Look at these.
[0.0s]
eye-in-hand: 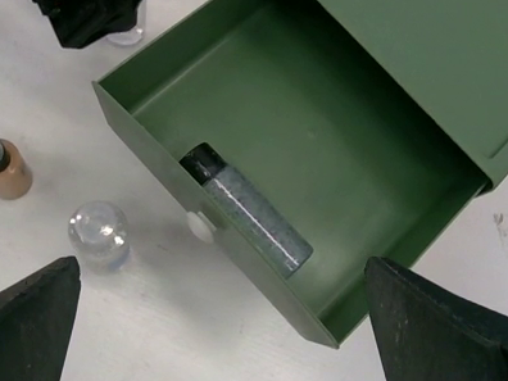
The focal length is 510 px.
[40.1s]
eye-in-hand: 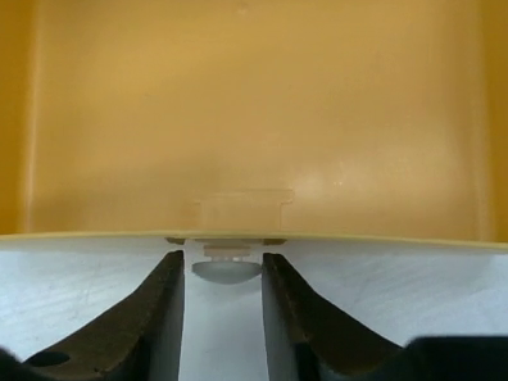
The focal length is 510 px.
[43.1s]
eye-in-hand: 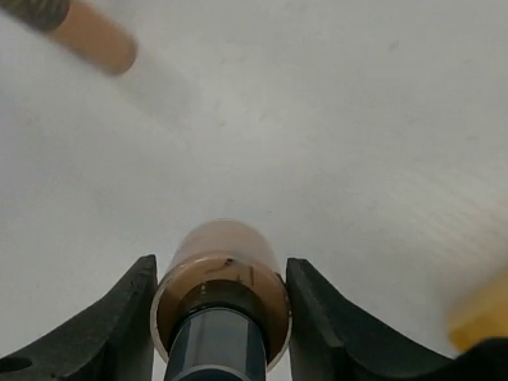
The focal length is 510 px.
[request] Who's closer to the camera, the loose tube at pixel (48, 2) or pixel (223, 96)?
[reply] The loose tube at pixel (48, 2).
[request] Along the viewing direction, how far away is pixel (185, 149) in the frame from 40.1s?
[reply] It's about 0.200 m away.
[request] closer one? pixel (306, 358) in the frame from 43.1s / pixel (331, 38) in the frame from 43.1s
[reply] I'd say pixel (306, 358) in the frame from 43.1s.
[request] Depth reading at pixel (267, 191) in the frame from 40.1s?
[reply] 0.193 m.
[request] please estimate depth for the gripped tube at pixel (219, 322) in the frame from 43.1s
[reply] Depth: 0.108 m.
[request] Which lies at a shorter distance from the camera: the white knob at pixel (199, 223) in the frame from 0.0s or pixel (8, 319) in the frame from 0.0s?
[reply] The closer one is pixel (8, 319) in the frame from 0.0s.
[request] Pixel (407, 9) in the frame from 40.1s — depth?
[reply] About 0.201 m.
